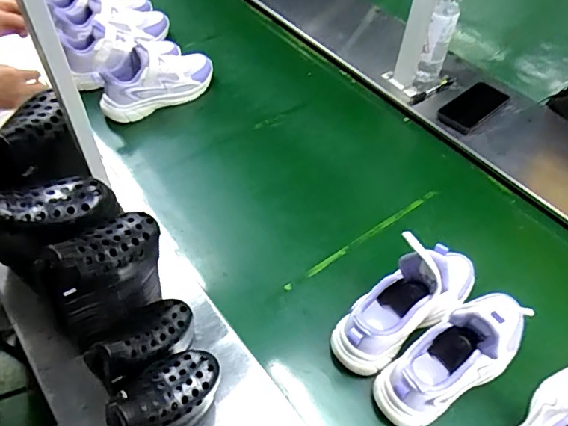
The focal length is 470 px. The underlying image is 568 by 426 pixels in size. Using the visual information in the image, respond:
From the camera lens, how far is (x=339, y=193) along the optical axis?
847mm

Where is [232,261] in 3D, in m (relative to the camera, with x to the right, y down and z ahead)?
(-0.084, 0.079, 0.752)

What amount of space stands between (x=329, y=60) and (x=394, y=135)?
31.5cm

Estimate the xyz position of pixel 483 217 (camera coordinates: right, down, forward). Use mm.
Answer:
(349, 7, 820)

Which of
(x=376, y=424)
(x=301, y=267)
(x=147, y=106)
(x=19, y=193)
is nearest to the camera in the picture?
(x=19, y=193)

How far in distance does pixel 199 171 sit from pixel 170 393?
1.526 feet

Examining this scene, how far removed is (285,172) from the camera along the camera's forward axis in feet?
2.866

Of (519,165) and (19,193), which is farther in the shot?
(519,165)

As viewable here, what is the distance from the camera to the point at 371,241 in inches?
30.89

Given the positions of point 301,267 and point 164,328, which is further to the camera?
point 301,267

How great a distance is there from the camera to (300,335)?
677mm

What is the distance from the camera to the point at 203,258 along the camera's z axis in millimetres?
752

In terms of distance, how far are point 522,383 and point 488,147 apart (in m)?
0.461

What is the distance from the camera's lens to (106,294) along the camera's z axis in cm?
53.9

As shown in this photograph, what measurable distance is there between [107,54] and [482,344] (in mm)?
870

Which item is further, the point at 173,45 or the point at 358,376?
the point at 173,45

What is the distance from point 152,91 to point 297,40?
17.55 inches

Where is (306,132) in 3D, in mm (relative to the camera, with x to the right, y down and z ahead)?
(44, -161, 939)

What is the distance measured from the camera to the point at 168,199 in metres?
0.826

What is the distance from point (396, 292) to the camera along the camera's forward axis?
25.70 inches

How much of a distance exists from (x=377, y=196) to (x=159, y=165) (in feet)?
1.347

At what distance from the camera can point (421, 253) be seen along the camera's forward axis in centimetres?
60.0

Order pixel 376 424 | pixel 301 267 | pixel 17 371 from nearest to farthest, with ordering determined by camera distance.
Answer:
pixel 376 424, pixel 301 267, pixel 17 371
